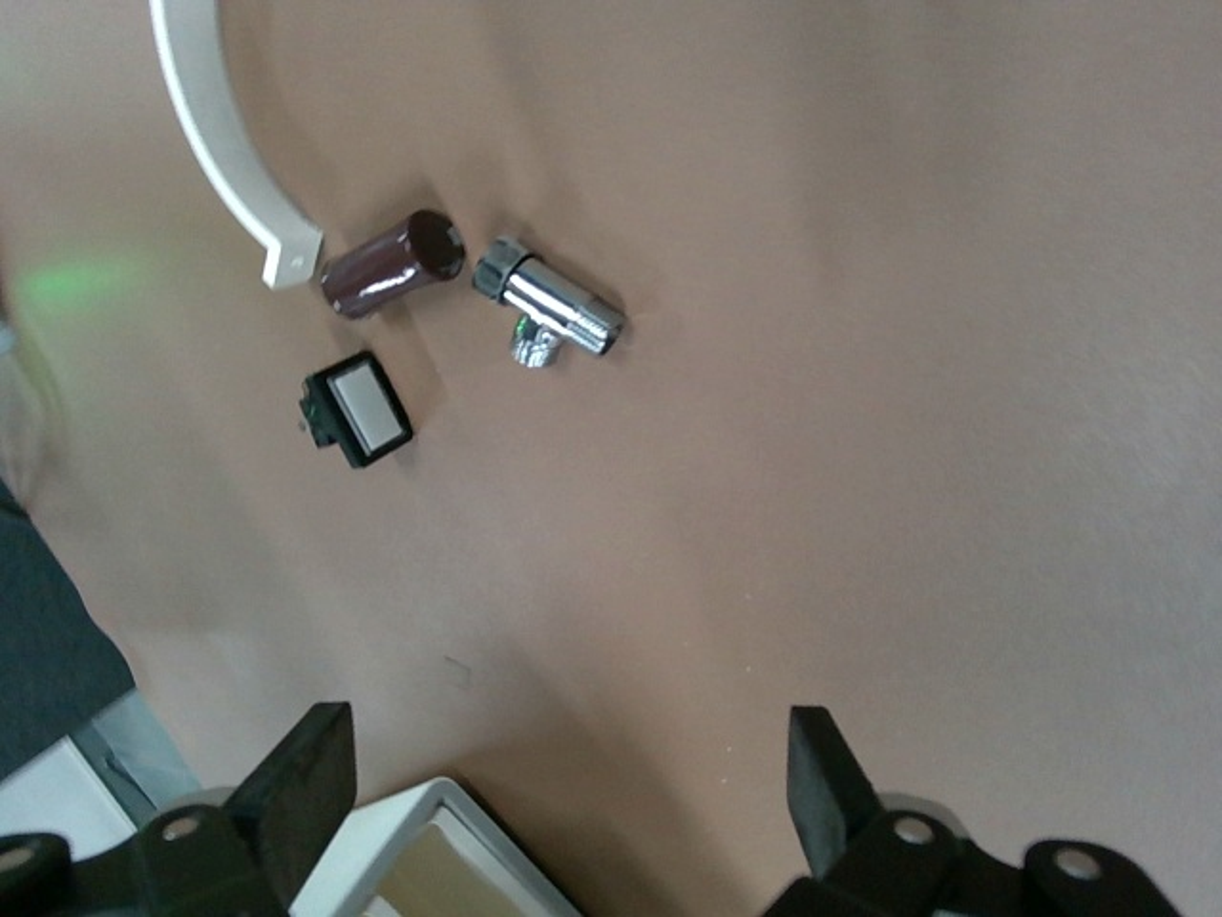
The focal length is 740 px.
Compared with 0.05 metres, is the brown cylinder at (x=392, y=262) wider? no
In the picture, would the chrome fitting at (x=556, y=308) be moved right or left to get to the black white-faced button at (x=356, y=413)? left
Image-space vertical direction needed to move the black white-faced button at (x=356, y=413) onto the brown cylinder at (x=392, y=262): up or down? up
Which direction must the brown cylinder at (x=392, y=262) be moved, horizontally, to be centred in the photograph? right
